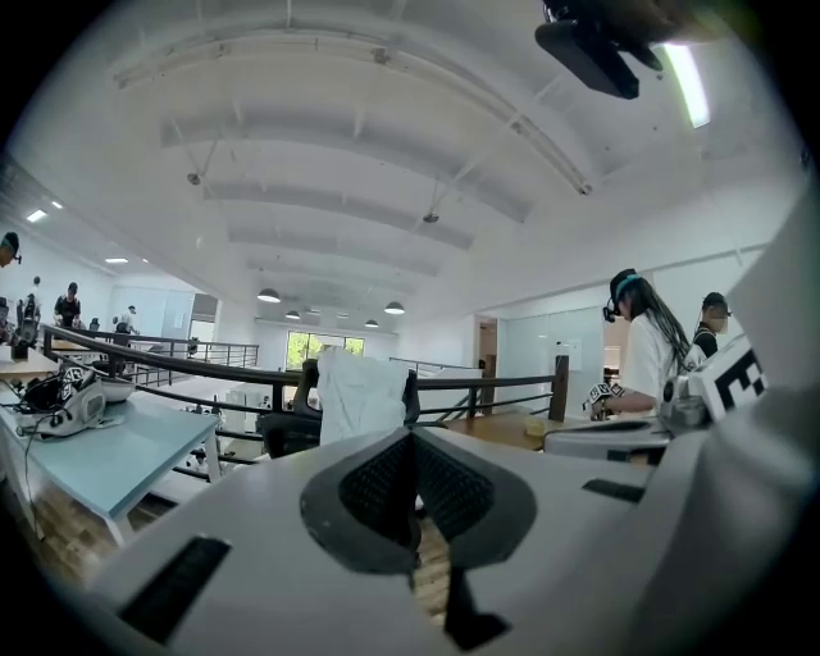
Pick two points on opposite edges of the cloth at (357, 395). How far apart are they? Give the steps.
Actual span ≈ 15.9 cm
Opposite edges: (319, 395), (402, 395)
Span in the image = 402 − 319 = 83 px
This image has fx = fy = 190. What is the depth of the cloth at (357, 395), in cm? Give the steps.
Distance = focal length × actual span / span in the image = 190 × 15.9 / 83 = 36.4 cm
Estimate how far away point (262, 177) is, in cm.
221.1
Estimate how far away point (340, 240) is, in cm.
406.5
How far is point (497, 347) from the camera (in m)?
4.847
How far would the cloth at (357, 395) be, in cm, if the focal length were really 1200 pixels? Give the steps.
Distance = focal length × actual span / span in the image = 1200 × 15.9 / 83 = 229.9 cm
